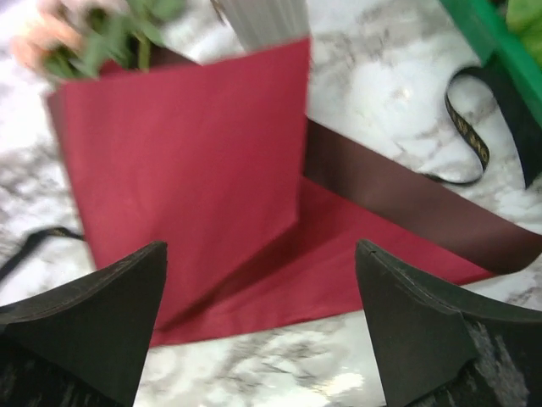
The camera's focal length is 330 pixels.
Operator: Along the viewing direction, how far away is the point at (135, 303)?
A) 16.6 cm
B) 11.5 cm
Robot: B
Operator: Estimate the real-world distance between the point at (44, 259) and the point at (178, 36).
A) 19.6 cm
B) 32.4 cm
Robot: B
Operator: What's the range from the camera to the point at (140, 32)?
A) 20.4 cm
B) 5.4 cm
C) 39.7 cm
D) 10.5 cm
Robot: C
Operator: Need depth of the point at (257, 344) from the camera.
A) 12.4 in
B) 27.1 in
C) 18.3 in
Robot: A
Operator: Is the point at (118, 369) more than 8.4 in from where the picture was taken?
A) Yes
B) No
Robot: B
